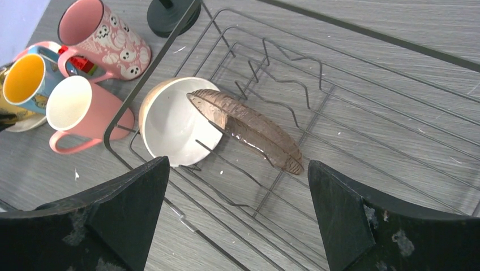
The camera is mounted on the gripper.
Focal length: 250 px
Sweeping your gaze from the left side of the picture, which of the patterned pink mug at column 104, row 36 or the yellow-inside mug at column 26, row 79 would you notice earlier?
the yellow-inside mug
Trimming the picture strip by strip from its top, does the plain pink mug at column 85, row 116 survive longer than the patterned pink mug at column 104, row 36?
yes
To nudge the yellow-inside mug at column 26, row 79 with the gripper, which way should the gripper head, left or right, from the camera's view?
left
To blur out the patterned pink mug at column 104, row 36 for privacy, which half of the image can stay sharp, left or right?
right
